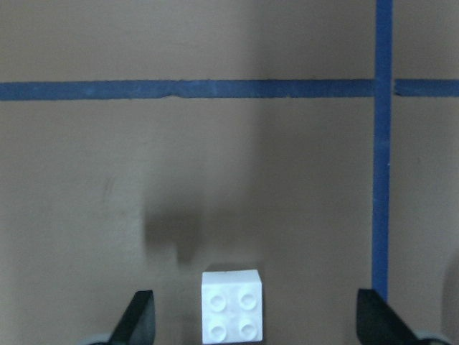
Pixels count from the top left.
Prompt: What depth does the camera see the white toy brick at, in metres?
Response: The estimated depth of the white toy brick from the camera is 0.179 metres.

